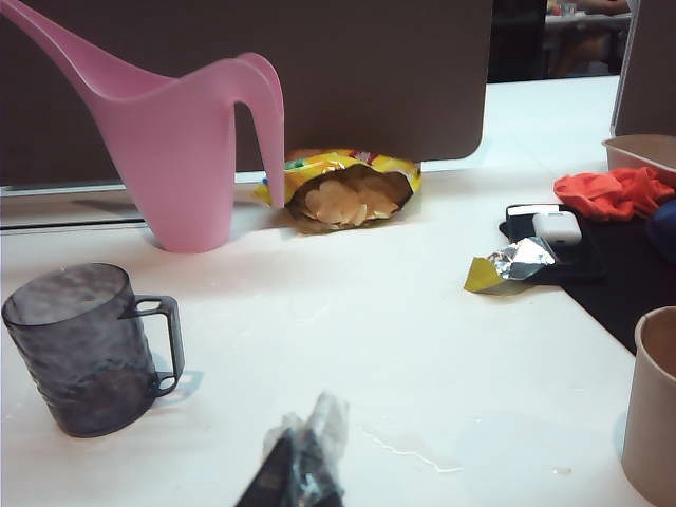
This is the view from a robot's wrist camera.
1. What distance is the point at 327,219 from the camera at? (in centimeters) Tell me briefly.
Close to 61.6 cm.
2. Range to the opened yellow snack bag at 344,189? (in centimeters) Tell me briefly.
62.4 cm, roughly.
3. If you measured from the camera, how much farther would the point at 481,26 be than the point at 135,175? (in centimeters) Tell me briefly.
12.9 cm behind.
4. What's the camera's distance to the point at 546,261? (in centimeters) Tell me briefly.
It's 44.8 cm away.
5. What depth would a depth sensor at the camera report for the point at 85,70? (in centimeters) Tell me briefly.
It's roughly 51.6 cm from the lens.
6. Need depth of the point at 513,289 from the camera. (in centimeters) Tell me briefly.
About 46.0 cm.
